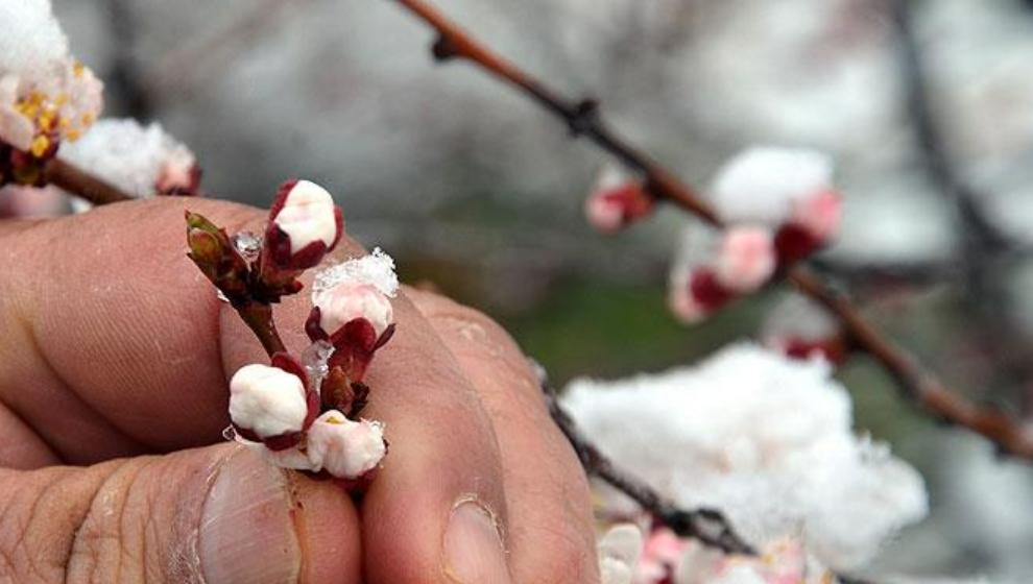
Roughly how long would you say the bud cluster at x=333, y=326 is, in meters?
Maybe 0.024m.
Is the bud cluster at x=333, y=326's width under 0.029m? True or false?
True.
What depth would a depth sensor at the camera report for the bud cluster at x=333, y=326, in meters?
Close to 0.176m.
